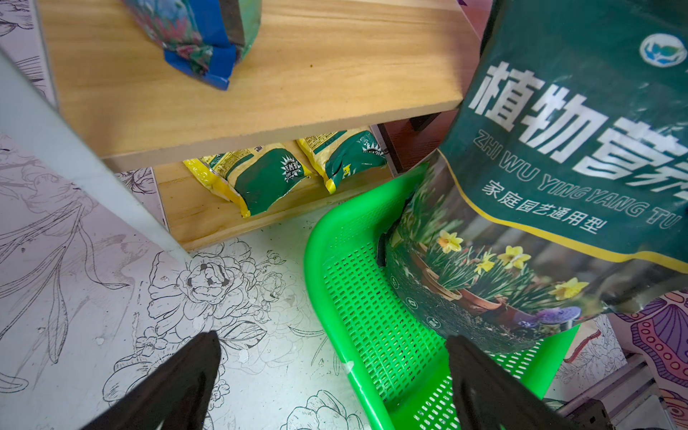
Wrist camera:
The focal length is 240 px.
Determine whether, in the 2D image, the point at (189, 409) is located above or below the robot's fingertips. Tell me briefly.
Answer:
The point at (189, 409) appears below the robot's fingertips in the 2D image.
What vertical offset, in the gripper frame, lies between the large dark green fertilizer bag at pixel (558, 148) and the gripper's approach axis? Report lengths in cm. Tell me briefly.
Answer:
Move 5.5 centimetres up.
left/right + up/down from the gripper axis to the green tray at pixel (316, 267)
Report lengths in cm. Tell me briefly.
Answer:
The gripper should go 1.5 centimetres left and 5.2 centimetres down.
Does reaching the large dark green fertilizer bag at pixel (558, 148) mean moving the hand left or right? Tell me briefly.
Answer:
The large dark green fertilizer bag at pixel (558, 148)? right.
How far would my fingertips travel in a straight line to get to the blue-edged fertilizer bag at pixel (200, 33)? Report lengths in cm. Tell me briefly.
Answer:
12.8 centimetres in a straight line.
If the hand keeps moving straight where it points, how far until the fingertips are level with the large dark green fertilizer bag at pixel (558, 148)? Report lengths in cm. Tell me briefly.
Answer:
7.8 centimetres along the approach axis.
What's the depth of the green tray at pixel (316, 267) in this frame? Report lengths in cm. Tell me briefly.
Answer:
Close to 21.6 centimetres.
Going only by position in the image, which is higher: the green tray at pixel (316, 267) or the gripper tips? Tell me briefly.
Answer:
In the image, the green tray at pixel (316, 267) appears higher than the gripper tips.
